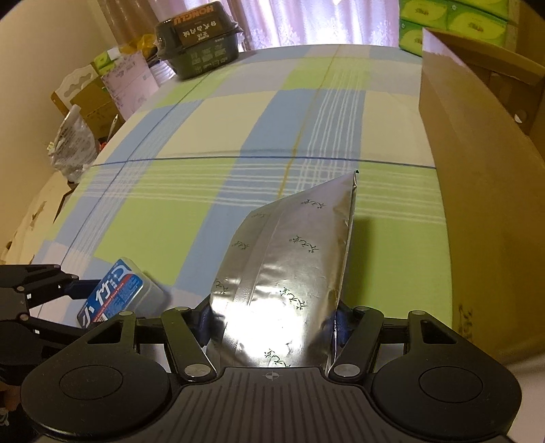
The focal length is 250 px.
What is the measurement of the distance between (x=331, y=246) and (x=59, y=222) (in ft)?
1.521

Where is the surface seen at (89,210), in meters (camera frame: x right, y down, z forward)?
(-0.287, -0.041, 0.328)

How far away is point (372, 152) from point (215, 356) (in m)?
0.254

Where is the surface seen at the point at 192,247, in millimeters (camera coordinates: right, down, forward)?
(-76, 12, 239)

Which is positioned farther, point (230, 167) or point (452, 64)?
point (230, 167)

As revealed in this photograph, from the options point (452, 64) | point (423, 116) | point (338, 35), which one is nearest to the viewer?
point (452, 64)

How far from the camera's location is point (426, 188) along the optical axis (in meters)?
0.218

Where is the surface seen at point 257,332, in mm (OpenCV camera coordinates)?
(-6, 41, 104)

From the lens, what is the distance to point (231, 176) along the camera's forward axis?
0.285 meters

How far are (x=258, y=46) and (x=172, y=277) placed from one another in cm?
151.6

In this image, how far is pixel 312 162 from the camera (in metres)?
0.268

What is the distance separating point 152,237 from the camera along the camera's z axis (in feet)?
0.854

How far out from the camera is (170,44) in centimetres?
42.3

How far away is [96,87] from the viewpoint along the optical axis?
0.806m

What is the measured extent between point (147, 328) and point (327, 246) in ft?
0.285

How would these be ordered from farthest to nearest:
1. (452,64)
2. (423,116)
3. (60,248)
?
(60,248) → (423,116) → (452,64)

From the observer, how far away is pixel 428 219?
20.0cm

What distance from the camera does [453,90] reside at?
142 mm

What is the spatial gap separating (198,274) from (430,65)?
328 millimetres

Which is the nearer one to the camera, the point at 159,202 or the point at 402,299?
the point at 402,299

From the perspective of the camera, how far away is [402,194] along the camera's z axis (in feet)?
0.725

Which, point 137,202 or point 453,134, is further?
point 137,202

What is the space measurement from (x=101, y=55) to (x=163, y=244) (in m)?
1.428
